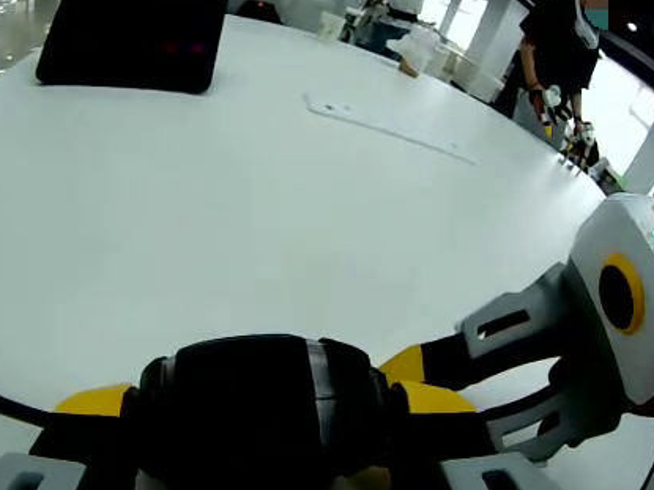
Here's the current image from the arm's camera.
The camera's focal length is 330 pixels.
Estimate how far the surface at (24, 125) lies from the surface at (122, 156) in the physical scene.
around 5.4 inches
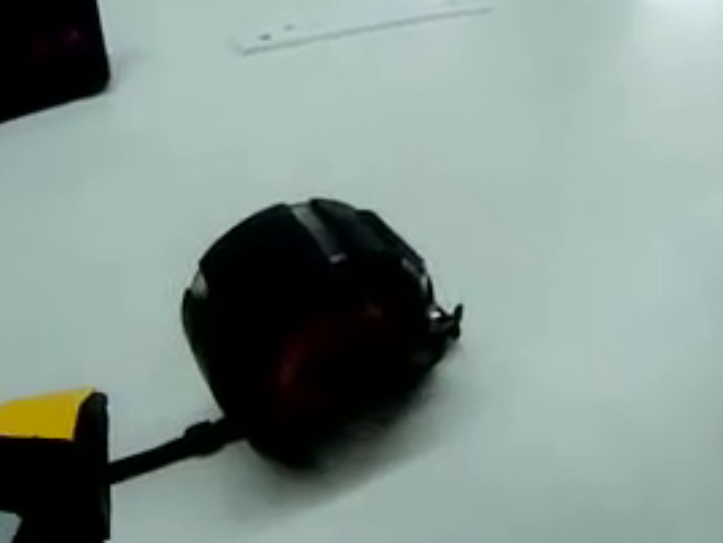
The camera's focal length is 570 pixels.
Estimate how far the surface at (170, 197) lies from the surface at (143, 418) in the physical scene.
around 6.3 inches
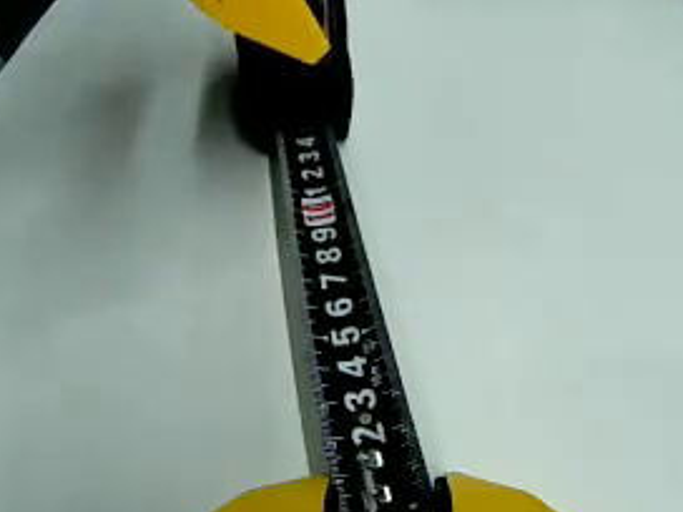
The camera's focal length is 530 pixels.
Estimate how far the blade located at (345, 327) lies from the surface at (144, 279) in the physical scene.
around 3.2 inches
